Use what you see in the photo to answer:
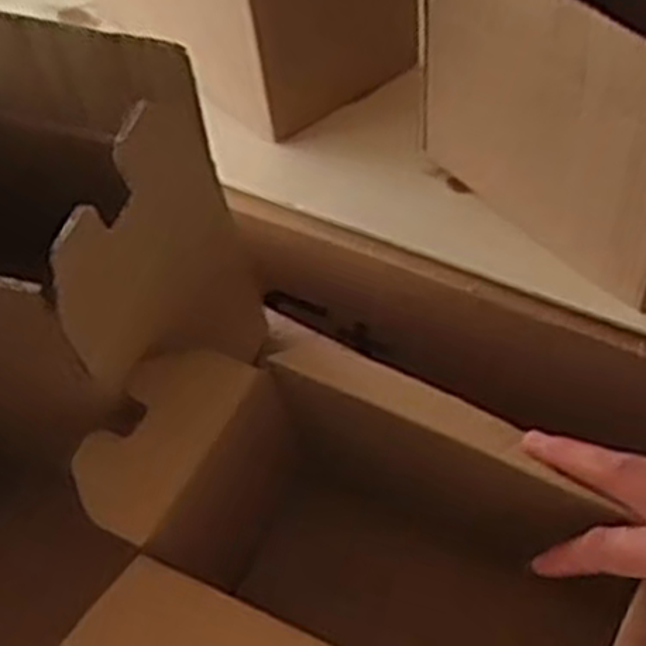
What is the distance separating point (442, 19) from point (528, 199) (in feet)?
0.404

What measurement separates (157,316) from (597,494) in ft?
0.926

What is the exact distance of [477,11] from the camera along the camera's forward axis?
627mm

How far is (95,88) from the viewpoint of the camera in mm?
539

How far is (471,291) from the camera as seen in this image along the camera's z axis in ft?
2.304

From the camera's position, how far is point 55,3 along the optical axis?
0.899m

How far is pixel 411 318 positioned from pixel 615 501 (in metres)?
0.323

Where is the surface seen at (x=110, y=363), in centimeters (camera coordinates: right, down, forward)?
(-12.1, 2.3, 62.4)

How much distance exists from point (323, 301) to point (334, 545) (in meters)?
0.264

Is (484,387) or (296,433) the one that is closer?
(296,433)

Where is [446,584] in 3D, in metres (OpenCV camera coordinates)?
(0.063, 0.133, 0.546)

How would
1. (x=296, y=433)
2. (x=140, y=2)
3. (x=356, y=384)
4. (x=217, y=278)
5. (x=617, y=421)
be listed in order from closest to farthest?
(x=356, y=384), (x=296, y=433), (x=217, y=278), (x=617, y=421), (x=140, y=2)

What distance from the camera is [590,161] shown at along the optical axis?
62.8cm

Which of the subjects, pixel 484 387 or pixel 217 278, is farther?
pixel 484 387

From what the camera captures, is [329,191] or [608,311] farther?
[329,191]

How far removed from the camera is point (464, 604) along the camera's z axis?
1.770ft

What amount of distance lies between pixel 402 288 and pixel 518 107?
152 millimetres

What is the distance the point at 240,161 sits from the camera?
2.513 feet

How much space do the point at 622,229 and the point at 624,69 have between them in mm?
111

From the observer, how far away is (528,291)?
0.687 m

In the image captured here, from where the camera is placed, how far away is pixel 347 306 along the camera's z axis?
78.2 centimetres

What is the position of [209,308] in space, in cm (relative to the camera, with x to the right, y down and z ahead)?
(-6.6, -0.8, 63.9)

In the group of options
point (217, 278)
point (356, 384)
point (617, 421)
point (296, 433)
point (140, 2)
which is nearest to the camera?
point (356, 384)
